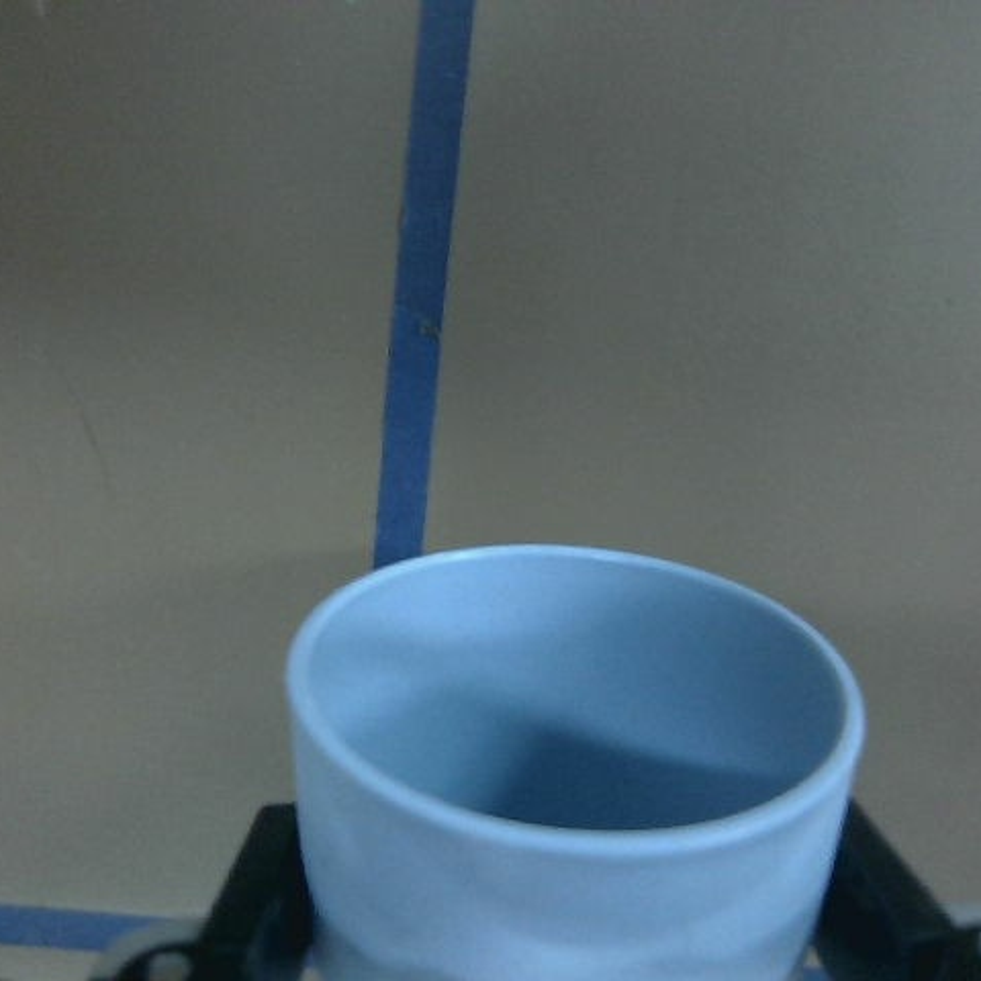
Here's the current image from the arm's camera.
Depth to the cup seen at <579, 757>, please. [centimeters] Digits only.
17.0

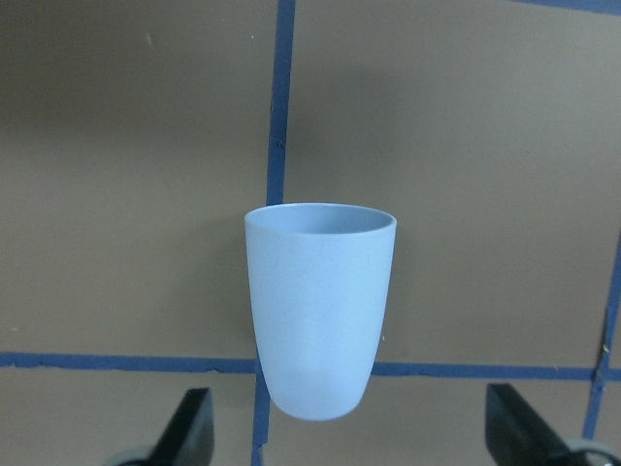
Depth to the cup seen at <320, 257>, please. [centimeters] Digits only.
20.7

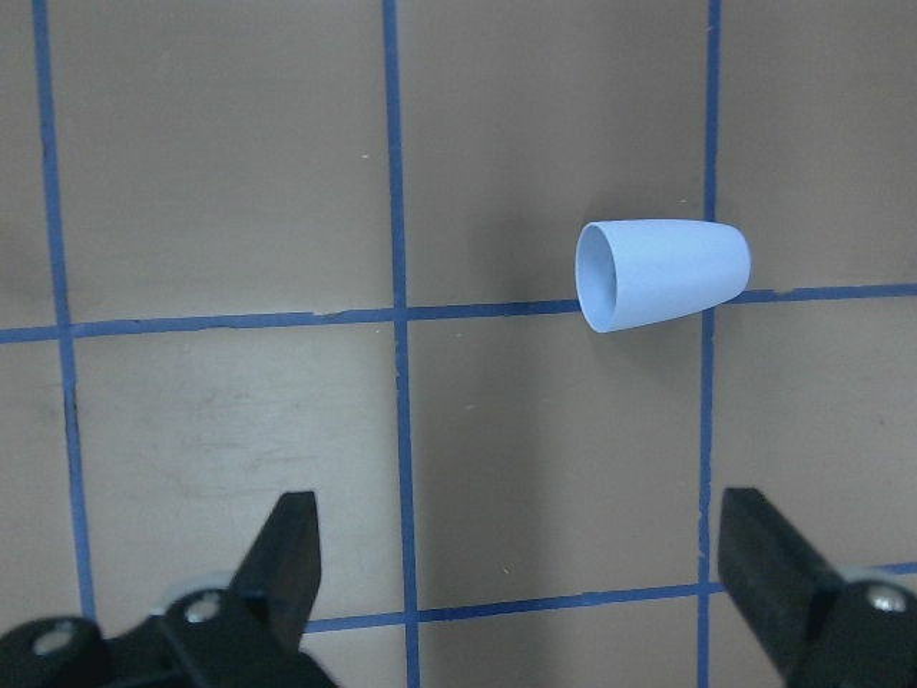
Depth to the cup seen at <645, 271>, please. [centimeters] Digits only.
44.3

